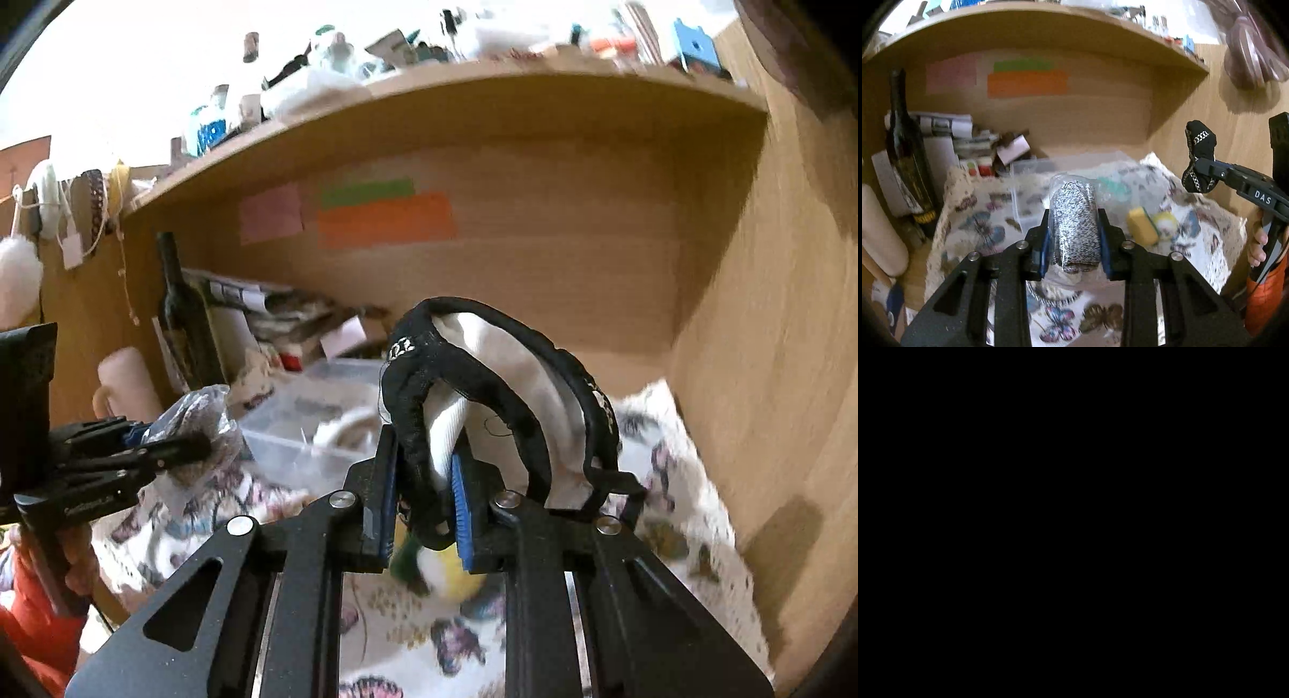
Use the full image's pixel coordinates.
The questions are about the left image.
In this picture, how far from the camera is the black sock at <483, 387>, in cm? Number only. 10.2
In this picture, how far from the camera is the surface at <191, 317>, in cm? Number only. 35.9
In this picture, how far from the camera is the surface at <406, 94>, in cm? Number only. 18.4
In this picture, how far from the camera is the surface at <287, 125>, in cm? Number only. 20.7
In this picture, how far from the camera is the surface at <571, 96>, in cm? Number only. 18.1
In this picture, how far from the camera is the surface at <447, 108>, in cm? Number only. 22.3
